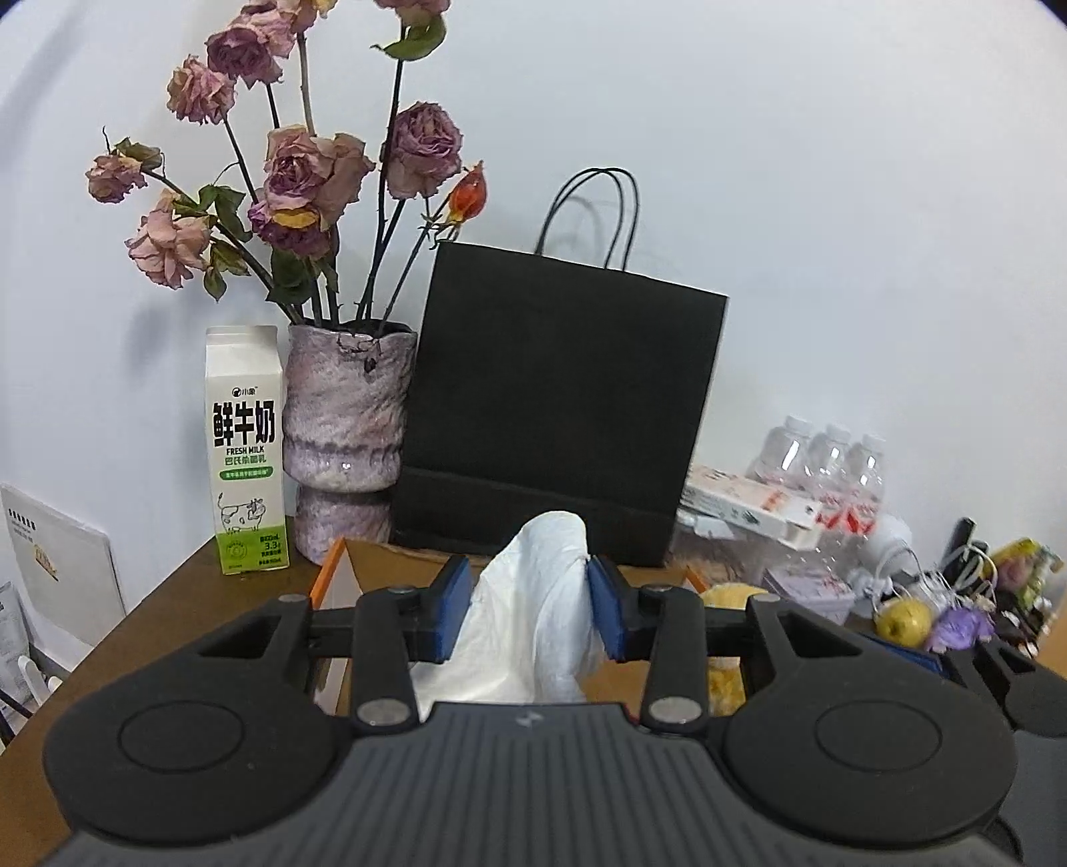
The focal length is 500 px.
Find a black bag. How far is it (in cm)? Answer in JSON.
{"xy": [567, 414], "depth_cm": 42.1}
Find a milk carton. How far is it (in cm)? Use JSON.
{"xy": [245, 454], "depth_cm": 39.1}
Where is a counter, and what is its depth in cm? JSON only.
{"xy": [167, 601], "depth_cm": 34.8}
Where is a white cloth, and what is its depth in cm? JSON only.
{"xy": [531, 621], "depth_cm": 13.1}
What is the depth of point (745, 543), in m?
0.459
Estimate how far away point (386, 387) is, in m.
0.425
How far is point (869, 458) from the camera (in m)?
0.509
